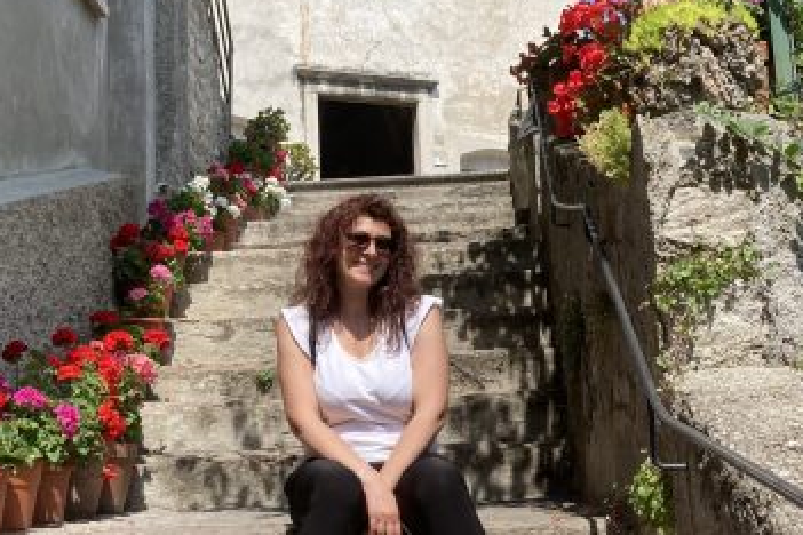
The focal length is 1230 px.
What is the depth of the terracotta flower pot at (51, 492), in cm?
360.7
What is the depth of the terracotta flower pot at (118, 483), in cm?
388.5
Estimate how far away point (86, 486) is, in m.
3.771
